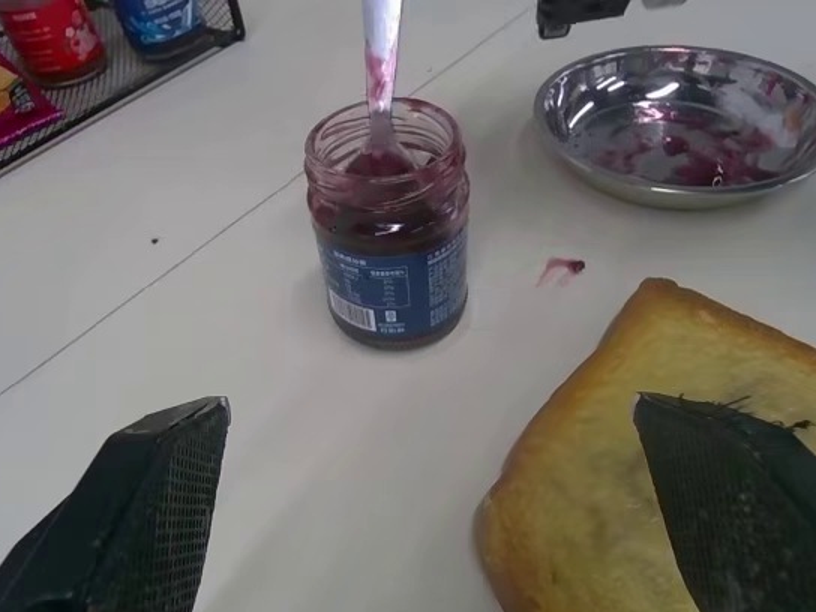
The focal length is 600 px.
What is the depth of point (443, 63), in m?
0.398
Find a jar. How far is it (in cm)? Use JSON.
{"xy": [390, 239], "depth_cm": 19.8}
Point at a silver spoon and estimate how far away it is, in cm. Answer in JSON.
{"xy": [380, 66], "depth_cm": 18.8}
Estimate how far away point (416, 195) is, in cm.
19.1
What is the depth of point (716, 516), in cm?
7.7
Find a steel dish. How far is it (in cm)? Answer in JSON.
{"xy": [690, 120], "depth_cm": 32.1}
